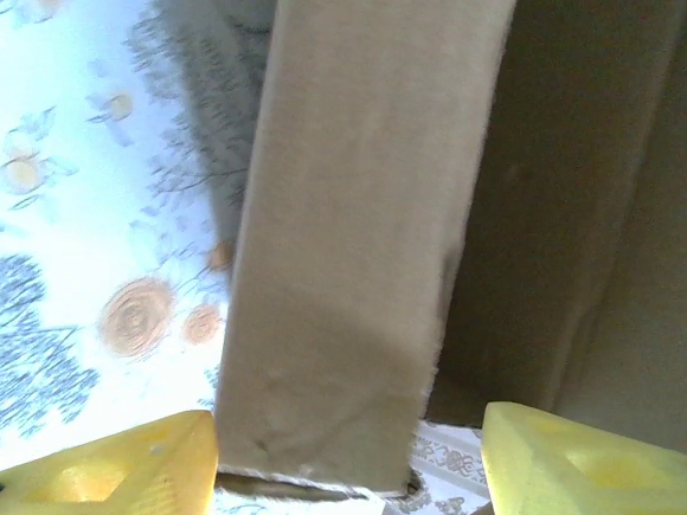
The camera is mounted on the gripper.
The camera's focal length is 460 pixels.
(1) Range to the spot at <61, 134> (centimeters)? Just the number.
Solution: 15.3
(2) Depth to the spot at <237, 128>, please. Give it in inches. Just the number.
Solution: 9.0
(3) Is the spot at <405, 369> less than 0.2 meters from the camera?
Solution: yes
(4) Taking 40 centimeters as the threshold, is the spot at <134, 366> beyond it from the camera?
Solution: no
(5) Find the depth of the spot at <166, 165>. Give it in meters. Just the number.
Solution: 0.194
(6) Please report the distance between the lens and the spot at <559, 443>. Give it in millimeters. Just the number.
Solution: 72
